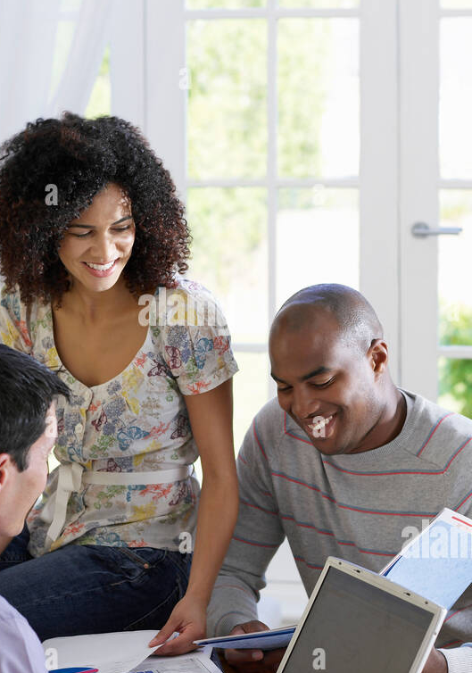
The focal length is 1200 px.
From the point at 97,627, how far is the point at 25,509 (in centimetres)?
81

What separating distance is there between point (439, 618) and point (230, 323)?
219 cm

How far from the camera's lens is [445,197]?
3.26 metres

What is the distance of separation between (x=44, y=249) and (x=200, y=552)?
0.61 m

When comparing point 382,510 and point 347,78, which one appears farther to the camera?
point 347,78

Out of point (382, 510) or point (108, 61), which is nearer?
point (382, 510)

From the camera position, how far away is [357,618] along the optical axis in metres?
1.35

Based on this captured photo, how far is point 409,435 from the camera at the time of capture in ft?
6.05

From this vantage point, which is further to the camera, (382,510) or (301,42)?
(301,42)

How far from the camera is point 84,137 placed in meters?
2.17

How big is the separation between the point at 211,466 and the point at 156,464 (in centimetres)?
14

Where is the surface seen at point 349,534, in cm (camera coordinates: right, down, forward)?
(17, 31, 186)

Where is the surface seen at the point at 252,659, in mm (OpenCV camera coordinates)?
(21, 431, 1595)

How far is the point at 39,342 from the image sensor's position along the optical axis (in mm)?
2206

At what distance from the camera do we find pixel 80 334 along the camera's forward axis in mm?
2217

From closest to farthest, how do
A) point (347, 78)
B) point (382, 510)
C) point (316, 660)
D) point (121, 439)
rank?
point (316, 660) → point (382, 510) → point (121, 439) → point (347, 78)

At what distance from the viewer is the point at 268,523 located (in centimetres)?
204

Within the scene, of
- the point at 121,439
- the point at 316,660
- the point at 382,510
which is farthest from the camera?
the point at 121,439

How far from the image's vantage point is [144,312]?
7.18 ft

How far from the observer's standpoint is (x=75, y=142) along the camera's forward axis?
7.06ft

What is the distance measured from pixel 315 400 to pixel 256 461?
0.24m

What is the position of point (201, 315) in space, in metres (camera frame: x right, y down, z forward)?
(-0.06, -0.04, 2.15)

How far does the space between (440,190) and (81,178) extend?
1.40 m
